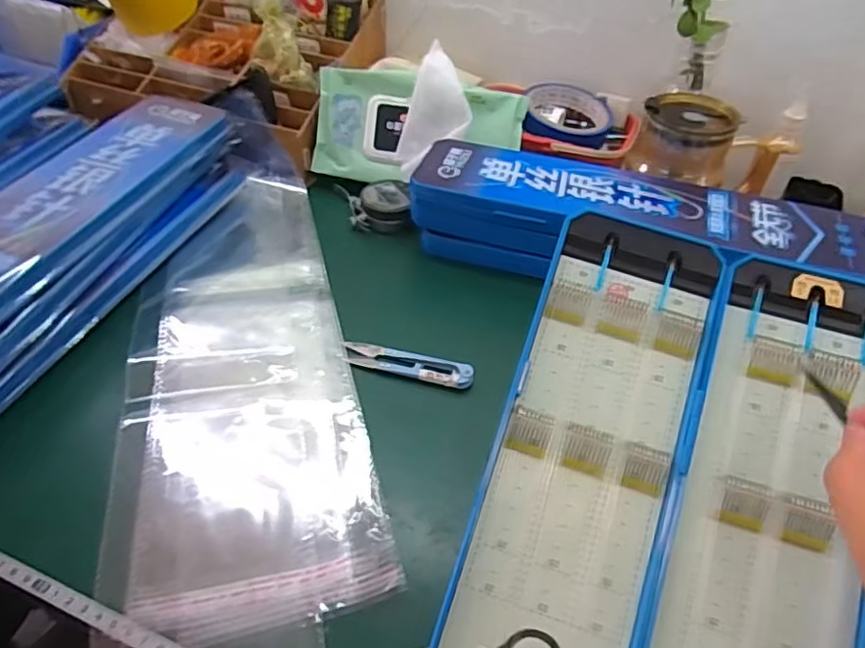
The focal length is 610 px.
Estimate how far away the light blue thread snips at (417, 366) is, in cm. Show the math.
Edge pixels: (345, 351), (474, 379)
Physical size: about 9.6 cm
Size in the image = sqrt((474 - 345)^2 + (379 - 351)^2) = 132 px
Distance = focal length * physical size / size in the image = 610 * 9.6 / 132 = 44.4 cm
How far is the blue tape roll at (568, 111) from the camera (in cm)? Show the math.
Edge pixels: (524, 94), (612, 116)
Physical size: about 9.0 cm
Size in the image = sqrt((612 - 524)^2 + (116 - 94)^2) = 91 px
Distance = focal length * physical size / size in the image = 610 * 9.0 / 91 = 60.3 cm
